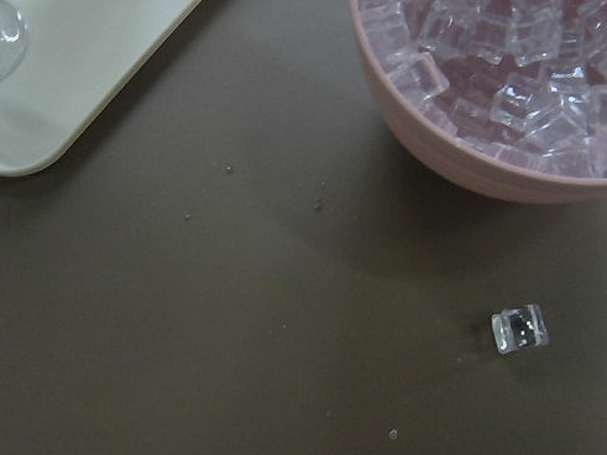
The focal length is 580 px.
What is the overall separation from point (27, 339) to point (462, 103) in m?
0.265

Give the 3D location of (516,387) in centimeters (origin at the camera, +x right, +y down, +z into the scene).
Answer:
(11.4, 8.6, 30.4)

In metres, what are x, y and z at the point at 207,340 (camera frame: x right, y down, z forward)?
(-0.052, 0.061, 0.310)

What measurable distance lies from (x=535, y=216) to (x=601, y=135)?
75mm

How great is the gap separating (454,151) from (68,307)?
21.8 cm

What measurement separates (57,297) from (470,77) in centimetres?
25.9

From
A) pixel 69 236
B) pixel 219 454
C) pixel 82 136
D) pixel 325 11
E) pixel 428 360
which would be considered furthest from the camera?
pixel 325 11

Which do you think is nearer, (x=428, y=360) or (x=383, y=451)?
(x=383, y=451)

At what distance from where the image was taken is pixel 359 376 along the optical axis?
303 mm

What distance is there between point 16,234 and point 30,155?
0.167 feet

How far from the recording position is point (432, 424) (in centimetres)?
29.3

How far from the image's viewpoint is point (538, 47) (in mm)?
315

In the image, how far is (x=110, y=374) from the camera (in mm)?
300

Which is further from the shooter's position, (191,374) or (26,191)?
(26,191)

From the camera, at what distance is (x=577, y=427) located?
0.296 metres

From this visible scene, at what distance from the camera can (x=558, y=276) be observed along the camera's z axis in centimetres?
33.6

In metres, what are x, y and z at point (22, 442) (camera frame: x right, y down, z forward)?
(-0.137, 0.105, 0.283)

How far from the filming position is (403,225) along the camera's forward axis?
346 mm

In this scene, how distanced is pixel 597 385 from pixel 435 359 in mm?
89

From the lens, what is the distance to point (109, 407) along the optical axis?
0.292 metres

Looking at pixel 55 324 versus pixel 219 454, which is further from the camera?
pixel 55 324

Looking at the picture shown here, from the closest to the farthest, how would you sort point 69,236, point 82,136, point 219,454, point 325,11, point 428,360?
point 219,454, point 428,360, point 69,236, point 82,136, point 325,11

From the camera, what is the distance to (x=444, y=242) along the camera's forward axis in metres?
0.342
